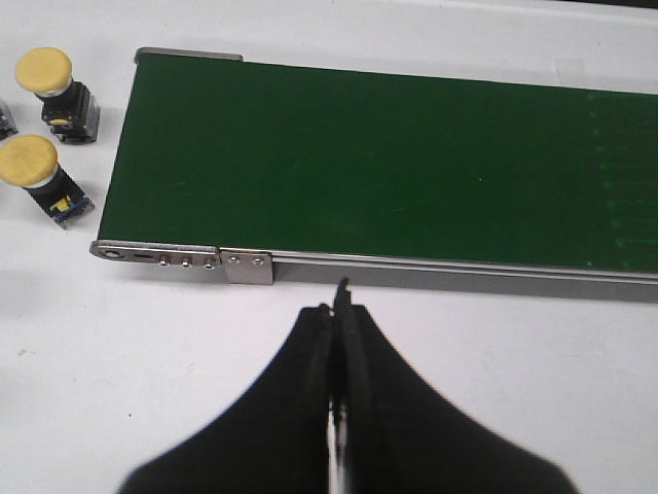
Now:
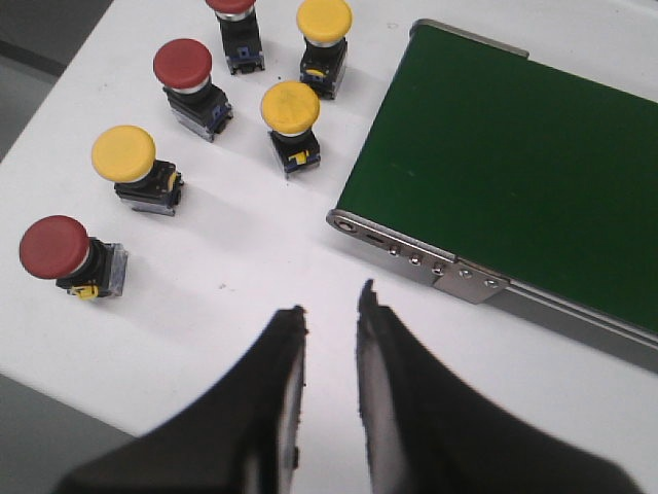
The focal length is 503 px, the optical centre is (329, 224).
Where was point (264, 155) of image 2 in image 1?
[36, 213]
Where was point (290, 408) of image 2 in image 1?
on the gripper
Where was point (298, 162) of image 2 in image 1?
[61, 209]
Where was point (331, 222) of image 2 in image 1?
[97, 254]
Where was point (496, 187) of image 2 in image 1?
[240, 177]
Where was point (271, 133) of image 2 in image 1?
[25, 189]
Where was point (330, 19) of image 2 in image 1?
[47, 68]
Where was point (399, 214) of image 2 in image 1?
[157, 227]
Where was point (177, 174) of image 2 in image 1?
out of view
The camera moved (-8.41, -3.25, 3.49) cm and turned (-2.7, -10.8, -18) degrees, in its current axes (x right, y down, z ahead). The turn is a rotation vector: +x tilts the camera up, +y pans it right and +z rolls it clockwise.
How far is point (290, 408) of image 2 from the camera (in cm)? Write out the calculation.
Match in image 1: it moves with the camera, so can't triangulate
Estimated depth ≈ 9.7 cm
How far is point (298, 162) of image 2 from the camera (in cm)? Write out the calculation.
Match in image 1: (61, 209)
Lens distortion: small
With the camera's turn undone = (61, 209) rotated by (2.7, 10.8, 18) degrees = (190, 125)
Parallax in x = 190 - 298 = -108 px
Pixels from centre = 190 - 329 = -139 px
Depth = (focal length × move right - pixels from centre × move ahead) / parallax = (503 × (-8.41) - (-139) × 3.49) / (-108) = (-4230.23 - (-485.11)) / (-108) = -3745.12 / (-108) = 34.7 cm
